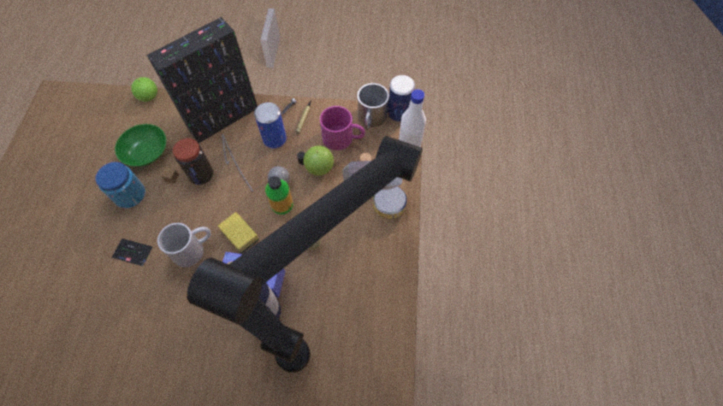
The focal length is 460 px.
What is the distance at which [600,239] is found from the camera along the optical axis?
6.891 feet

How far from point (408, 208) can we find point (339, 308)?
311mm

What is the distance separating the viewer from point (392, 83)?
1.21 metres

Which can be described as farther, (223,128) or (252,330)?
(223,128)

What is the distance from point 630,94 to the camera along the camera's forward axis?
2487 mm

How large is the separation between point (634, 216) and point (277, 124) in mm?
1802

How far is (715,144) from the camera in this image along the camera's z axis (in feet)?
7.68

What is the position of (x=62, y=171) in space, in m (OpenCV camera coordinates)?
(-0.809, -0.086, 1.224)

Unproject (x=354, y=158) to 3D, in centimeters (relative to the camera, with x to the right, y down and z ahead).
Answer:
(-1.9, -12.1, 124.3)

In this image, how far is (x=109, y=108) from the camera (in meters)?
1.32

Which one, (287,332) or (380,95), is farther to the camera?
(380,95)

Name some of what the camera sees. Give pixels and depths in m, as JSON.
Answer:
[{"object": "can", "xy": [390, 203], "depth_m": 1.142}, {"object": "box", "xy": [206, 79], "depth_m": 1.118}, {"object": "block", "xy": [169, 175], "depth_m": 1.185}]

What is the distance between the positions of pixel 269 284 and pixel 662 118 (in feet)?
7.70

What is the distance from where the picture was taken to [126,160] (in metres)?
1.22

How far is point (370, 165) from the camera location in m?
0.68

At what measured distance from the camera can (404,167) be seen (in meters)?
0.70

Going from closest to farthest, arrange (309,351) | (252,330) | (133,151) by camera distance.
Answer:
(252,330)
(309,351)
(133,151)

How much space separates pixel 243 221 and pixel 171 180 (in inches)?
9.54
